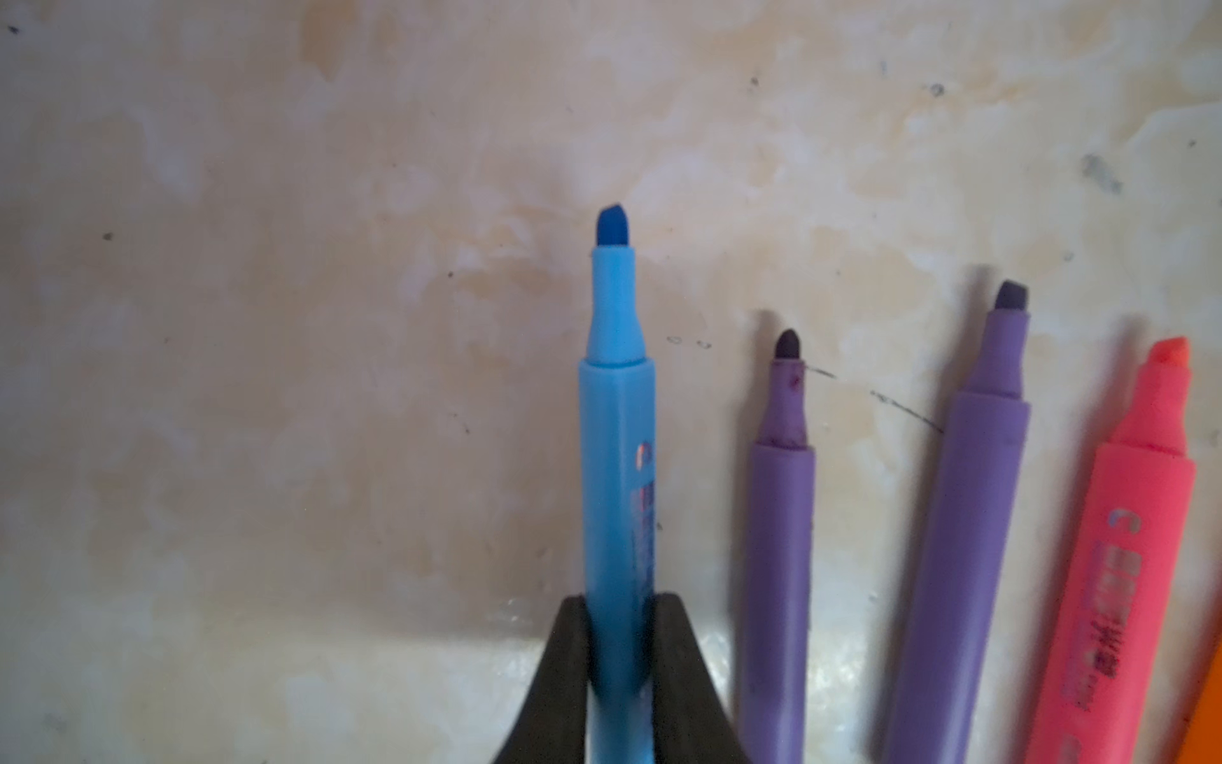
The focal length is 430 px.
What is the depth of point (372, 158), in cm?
11.2
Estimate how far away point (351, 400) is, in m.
0.11
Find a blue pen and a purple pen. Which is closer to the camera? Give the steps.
Blue pen: at (615, 424), depth ~ 7.6 cm
Purple pen: at (778, 530), depth ~ 9.9 cm
Comparison: 7.6 < 9.9
Closer to the camera: blue pen
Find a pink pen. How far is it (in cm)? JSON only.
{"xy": [1124, 561], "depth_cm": 9.8}
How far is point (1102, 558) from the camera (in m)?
0.10
